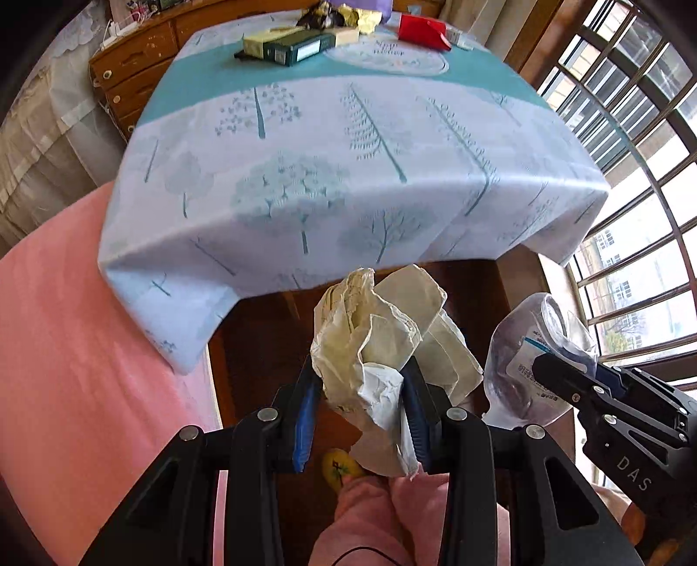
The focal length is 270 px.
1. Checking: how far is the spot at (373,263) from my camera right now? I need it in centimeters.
32.7 centimeters
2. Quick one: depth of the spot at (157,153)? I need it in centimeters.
17.9 centimeters
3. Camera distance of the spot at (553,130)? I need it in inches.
10.7 inches
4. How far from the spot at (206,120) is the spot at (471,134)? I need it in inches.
10.8 inches
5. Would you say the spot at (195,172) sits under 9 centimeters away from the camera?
No
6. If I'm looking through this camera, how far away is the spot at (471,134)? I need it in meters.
0.226 meters
